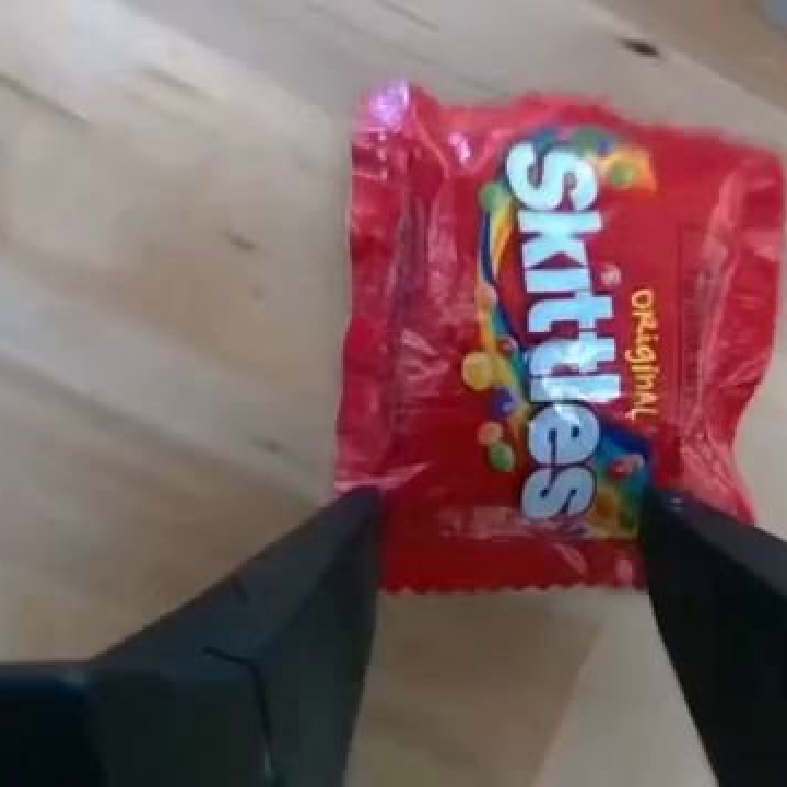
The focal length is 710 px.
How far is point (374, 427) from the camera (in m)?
0.10
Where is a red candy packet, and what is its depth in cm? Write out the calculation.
Location: (567, 228)
Endpoints: (546, 586), (572, 102)
Size in the image = √((572 − 546)² + (586 − 102)²) = 485 px
True size ≈ 7.3 cm
Distance = focal length × true size ÷ size in the image = 710 × 7.3 ÷ 485 = 10.7 cm
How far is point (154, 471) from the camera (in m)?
0.11
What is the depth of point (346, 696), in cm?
8.4
